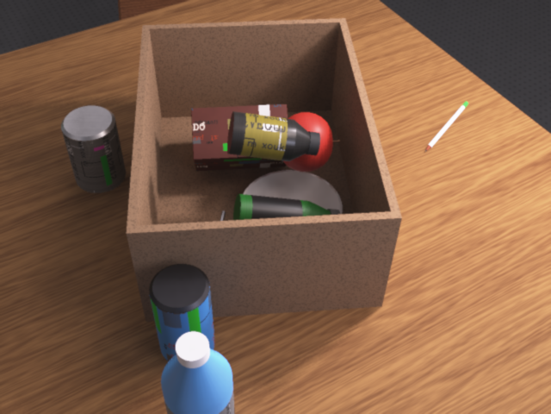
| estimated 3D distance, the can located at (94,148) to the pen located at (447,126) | 0.556 m. |
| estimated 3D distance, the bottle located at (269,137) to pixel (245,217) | 0.105 m. |
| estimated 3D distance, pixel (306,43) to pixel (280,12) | 0.336 m. |
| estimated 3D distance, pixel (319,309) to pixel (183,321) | 0.204 m. |
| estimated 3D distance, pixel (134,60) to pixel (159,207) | 0.368 m. |
